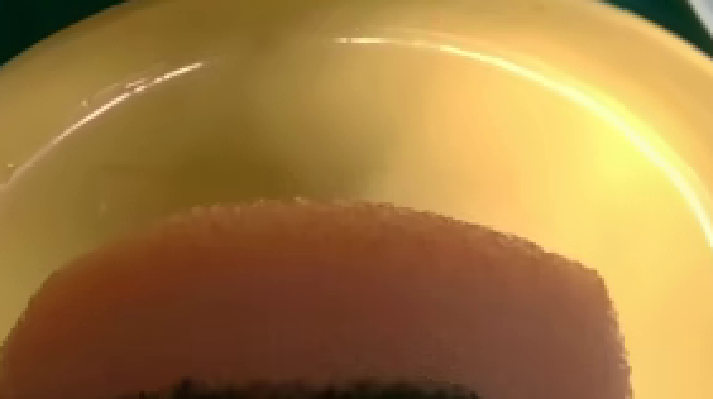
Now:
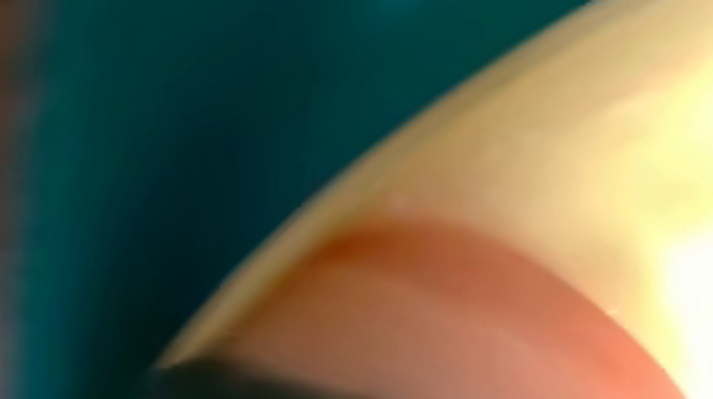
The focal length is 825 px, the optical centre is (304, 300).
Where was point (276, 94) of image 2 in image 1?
out of view
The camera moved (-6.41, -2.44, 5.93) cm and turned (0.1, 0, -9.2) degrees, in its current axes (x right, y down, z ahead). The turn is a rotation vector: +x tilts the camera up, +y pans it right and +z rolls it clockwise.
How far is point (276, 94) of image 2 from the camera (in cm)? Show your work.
In image 1: out of view, so can't triangulate
Estimated depth ~ 7.4 cm
